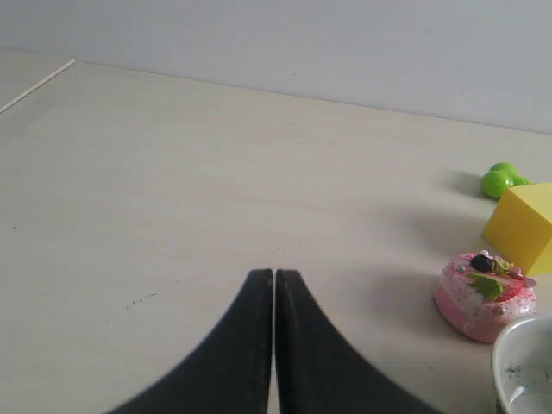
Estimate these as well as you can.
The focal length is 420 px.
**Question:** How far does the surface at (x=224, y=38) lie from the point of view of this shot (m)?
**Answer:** ~0.645 m

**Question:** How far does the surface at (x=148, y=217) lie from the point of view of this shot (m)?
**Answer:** ~0.403 m

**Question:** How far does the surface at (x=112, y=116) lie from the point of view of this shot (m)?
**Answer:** ~0.558 m

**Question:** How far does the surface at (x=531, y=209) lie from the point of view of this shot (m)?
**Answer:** ~0.371 m

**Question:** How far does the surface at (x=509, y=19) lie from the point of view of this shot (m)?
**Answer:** ~0.580 m

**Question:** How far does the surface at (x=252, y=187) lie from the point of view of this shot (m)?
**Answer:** ~0.461 m

